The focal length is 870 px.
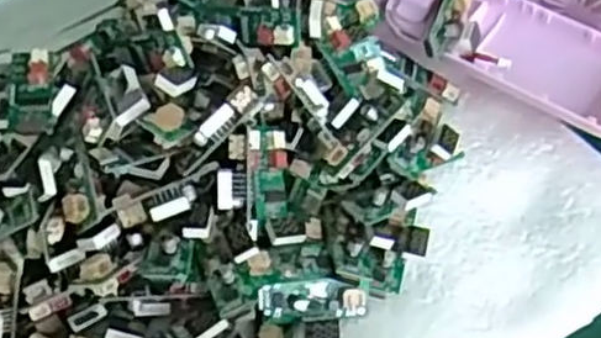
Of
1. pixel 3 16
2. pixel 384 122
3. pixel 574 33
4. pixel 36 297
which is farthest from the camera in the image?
pixel 3 16

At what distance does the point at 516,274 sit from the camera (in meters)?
0.314

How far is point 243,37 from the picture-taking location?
0.328 metres

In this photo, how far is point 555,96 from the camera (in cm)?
32.9

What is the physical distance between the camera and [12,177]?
29.8cm

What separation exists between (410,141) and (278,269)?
74 mm

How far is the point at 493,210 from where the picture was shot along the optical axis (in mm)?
331

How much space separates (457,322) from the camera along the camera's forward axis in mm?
304

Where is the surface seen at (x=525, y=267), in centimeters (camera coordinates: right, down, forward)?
(8.3, 3.6, 31.5)

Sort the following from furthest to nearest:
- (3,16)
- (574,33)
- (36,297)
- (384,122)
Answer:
(3,16) > (574,33) > (384,122) > (36,297)

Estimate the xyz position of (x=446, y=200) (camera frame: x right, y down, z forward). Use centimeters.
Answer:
(5.7, 1.2, 33.4)

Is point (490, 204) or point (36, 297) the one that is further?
point (490, 204)

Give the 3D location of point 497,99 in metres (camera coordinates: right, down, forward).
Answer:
(0.084, -0.030, 0.364)

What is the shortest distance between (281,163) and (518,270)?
0.314ft

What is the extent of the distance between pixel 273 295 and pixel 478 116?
0.393ft

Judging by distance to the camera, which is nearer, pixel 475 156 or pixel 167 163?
pixel 167 163

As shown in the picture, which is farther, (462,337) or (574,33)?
(574,33)

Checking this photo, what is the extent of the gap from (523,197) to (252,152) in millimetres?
111

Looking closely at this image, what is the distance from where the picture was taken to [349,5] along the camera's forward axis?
0.351m

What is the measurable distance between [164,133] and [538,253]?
144mm

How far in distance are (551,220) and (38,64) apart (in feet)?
0.643

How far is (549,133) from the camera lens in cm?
35.0

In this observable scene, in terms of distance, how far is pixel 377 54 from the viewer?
1.128 feet
